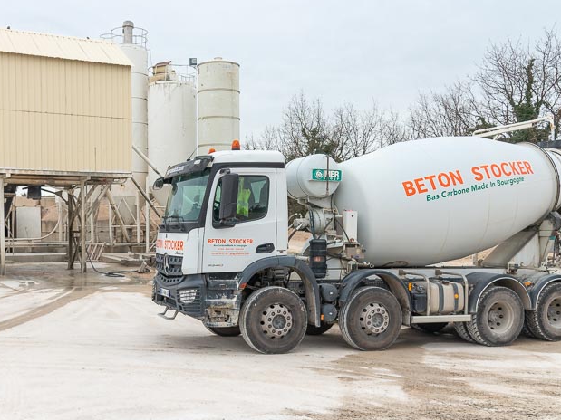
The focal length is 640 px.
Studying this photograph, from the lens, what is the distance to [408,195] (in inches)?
414

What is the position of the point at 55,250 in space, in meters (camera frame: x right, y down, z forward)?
(-12.96, 2.33, 37.11)

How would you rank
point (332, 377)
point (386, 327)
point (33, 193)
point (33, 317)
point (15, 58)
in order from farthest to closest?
point (33, 193) > point (15, 58) > point (33, 317) > point (386, 327) > point (332, 377)

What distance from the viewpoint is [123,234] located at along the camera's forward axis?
35.3 m

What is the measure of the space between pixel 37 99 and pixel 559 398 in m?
20.7

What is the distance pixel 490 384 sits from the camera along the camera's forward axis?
26.5 ft

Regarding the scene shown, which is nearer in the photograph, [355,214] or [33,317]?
[355,214]

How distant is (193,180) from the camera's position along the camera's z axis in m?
9.88

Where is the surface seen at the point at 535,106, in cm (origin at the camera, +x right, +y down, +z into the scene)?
(1066, -434, 2700)

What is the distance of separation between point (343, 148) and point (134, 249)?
16715 millimetres

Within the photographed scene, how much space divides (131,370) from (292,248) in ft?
11.5

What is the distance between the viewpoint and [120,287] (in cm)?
2094

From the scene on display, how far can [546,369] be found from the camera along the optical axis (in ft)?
29.5

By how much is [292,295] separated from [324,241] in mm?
1015

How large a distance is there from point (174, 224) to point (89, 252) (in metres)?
22.9

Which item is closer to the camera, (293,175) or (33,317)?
(293,175)

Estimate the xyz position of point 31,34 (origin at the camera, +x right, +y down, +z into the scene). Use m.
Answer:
(-9.31, -6.55, 24.02)

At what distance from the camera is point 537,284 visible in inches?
444

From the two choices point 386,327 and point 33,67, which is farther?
point 33,67

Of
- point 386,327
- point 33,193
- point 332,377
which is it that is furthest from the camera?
point 33,193

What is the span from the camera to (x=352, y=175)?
1067cm

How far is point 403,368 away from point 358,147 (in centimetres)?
3624

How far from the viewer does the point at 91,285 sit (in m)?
21.5
